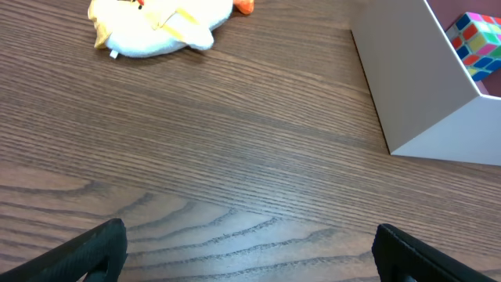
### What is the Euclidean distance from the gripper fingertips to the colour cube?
approx. 372 mm

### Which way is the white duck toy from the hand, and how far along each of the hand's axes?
left 90 mm, then up 65 mm, then forward 163 mm

